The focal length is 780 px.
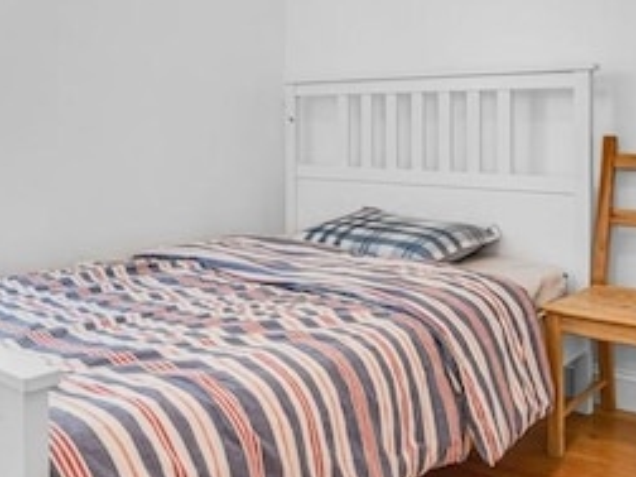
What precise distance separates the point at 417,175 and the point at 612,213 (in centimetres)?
79

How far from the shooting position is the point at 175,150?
10.5 feet

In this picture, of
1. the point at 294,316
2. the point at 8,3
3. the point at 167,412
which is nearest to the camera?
the point at 167,412

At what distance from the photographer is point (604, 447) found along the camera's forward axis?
8.15ft

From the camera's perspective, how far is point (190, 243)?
3.13 m

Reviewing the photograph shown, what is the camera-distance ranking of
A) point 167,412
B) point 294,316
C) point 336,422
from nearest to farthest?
point 167,412, point 336,422, point 294,316

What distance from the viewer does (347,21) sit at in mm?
3393

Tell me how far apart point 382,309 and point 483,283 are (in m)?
0.40

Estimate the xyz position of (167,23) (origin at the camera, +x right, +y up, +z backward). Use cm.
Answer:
(-60, 87, -312)

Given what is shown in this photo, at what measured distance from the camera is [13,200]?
8.97 ft

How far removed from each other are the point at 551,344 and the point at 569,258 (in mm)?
480

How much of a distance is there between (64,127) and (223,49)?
826 mm

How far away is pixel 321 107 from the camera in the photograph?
3522 mm

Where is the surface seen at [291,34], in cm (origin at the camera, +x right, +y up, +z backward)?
(-12, 97, -361)

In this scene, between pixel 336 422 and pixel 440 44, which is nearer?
pixel 336 422

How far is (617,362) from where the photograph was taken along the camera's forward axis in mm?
2771

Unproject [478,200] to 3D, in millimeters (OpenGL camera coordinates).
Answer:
(615, 150, -2945)

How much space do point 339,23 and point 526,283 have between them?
1.55m

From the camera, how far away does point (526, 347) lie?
2295 millimetres

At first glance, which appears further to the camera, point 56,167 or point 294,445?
point 56,167

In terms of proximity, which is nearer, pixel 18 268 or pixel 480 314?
pixel 480 314

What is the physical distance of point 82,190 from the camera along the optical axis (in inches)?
115

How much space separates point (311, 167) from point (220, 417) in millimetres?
2083
